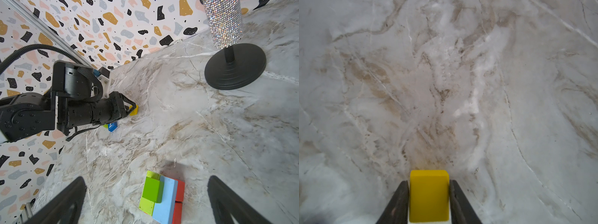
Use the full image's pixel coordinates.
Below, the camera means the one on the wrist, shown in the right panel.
The yellow block at column 429, row 197 lies roughly 8 millimeters from the fingertips.
